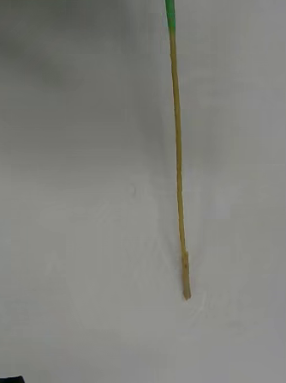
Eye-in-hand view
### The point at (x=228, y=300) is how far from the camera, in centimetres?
22.1 centimetres

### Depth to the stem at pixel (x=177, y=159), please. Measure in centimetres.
19.6 centimetres

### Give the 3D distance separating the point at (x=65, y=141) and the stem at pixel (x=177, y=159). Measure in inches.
2.5 inches

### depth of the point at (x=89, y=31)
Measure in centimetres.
17.7 centimetres

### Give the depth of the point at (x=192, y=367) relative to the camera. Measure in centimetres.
23.2 centimetres

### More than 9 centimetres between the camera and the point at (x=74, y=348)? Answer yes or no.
Yes

